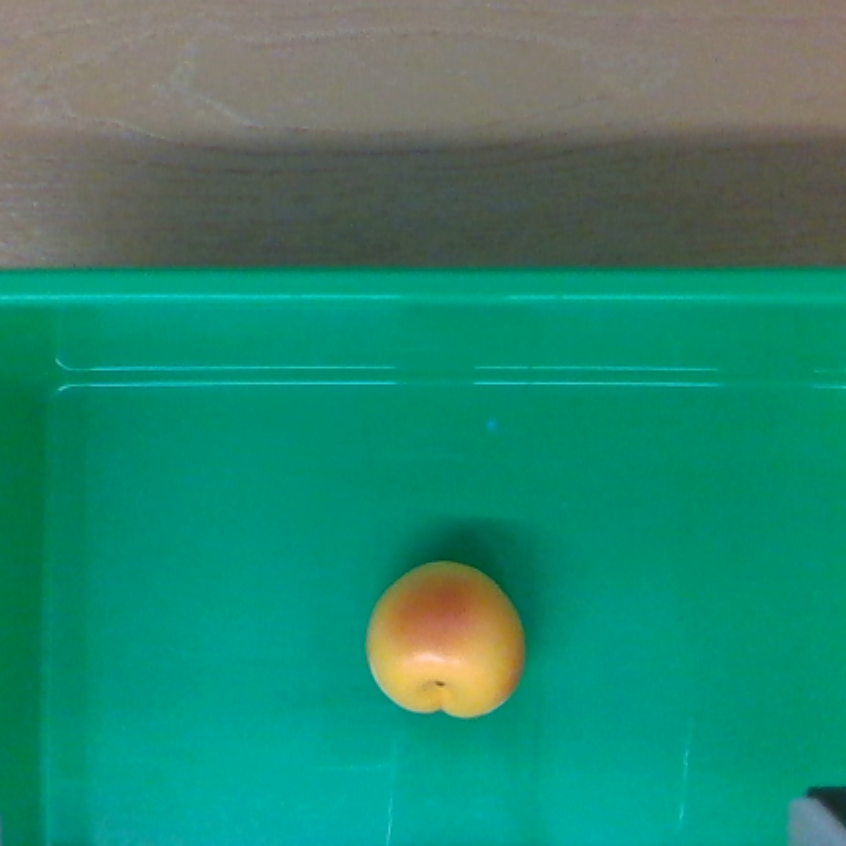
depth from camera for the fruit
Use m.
Approximately 0.453 m.
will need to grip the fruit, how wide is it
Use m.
Approximately 0.060 m.
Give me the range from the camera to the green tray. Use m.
Approximately 0.512 m.
